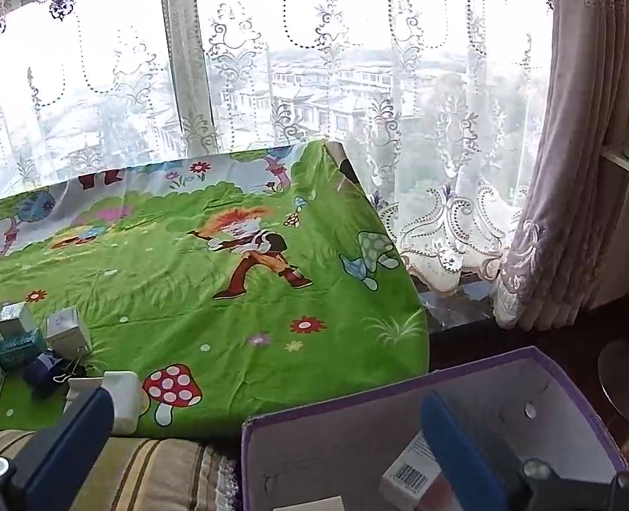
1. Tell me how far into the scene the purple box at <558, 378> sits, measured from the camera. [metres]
around 0.305 m
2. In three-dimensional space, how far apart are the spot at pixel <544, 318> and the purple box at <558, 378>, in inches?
around 35.7 in
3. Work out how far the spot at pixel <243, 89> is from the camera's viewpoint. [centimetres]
around 77.9 cm
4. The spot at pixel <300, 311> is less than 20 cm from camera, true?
no
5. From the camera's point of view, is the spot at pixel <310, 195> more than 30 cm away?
yes
